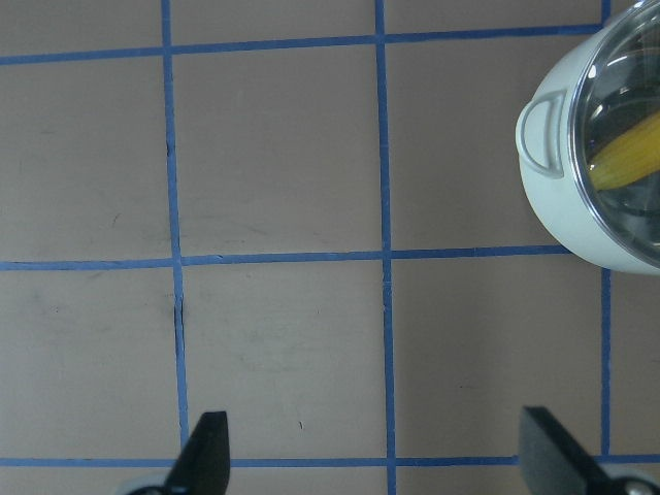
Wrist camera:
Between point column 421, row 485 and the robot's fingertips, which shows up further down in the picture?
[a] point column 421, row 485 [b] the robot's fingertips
[a]
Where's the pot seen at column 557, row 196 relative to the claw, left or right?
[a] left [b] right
[b]
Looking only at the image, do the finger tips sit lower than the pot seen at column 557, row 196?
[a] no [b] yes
[b]
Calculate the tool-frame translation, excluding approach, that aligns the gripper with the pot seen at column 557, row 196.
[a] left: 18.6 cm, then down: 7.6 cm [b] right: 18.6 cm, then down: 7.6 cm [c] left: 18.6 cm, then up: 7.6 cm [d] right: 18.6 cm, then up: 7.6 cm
[d]
